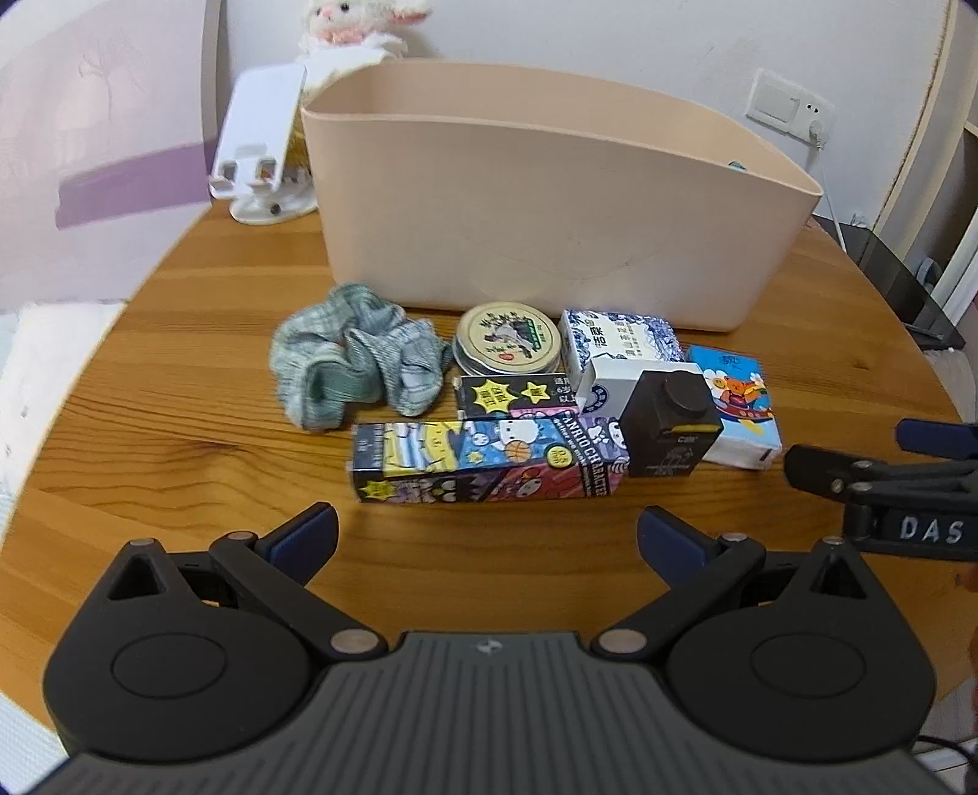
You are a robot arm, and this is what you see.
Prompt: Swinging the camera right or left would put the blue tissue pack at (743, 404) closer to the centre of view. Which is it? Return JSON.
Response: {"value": "right"}

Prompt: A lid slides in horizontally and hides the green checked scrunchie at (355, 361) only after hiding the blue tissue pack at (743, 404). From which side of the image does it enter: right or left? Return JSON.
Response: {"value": "right"}

